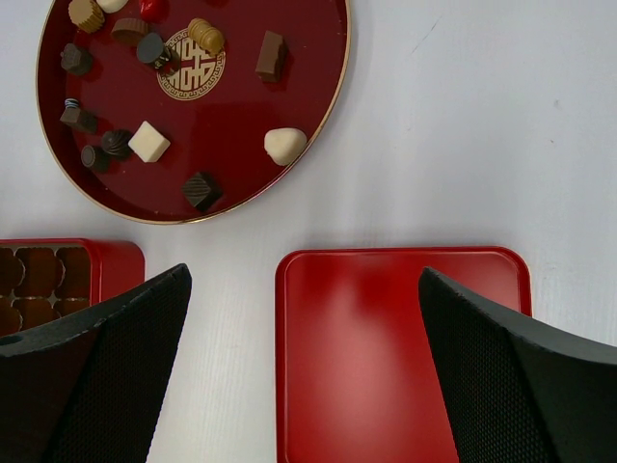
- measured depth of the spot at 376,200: 29.7 cm.
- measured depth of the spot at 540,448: 7.4 cm.
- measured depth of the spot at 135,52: 35.7 cm.
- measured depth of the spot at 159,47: 33.3 cm.
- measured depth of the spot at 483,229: 27.7 cm.
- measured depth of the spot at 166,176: 33.9 cm.
